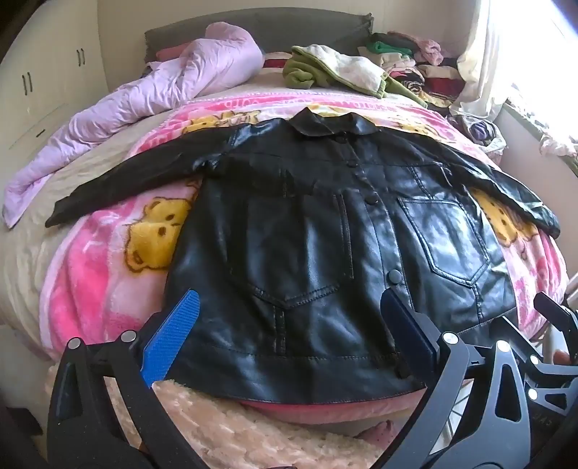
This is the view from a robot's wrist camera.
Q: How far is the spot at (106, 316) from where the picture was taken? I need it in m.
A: I'd estimate 0.178 meters.
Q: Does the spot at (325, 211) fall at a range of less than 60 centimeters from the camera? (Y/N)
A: Y
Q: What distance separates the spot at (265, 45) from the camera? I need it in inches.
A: Roughly 57.0 inches.
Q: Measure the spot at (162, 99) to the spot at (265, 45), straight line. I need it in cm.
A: 138.8 centimeters or so.
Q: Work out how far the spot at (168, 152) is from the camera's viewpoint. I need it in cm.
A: 36.3 centimeters or so.
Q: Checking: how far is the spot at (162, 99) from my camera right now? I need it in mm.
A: It's 657 millimeters away.
